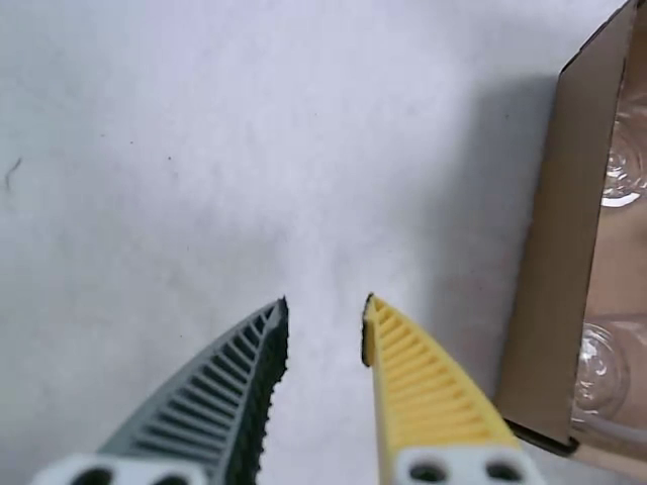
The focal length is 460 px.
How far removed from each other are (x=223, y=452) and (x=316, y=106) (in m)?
0.14

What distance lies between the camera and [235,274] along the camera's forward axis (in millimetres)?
174

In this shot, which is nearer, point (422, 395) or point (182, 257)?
point (422, 395)

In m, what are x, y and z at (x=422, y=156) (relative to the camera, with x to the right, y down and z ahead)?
(0.040, -0.035, 0.185)

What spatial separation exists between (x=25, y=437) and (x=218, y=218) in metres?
0.10

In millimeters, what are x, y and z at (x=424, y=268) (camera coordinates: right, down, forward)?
(39, 10, 177)

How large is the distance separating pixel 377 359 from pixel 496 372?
0.09 meters

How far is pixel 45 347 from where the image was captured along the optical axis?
166mm

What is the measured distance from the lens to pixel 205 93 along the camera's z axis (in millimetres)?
188

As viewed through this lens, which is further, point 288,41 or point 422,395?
point 288,41

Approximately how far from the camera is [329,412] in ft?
0.54

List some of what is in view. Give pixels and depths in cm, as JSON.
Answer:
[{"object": "box", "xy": [551, 293], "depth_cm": 14.9}]

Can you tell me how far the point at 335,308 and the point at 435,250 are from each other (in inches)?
1.79

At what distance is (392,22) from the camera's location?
0.647 feet

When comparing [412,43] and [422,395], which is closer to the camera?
[422,395]

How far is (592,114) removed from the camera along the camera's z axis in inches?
6.04

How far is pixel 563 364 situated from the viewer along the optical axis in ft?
0.43

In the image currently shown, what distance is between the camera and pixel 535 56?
0.20m
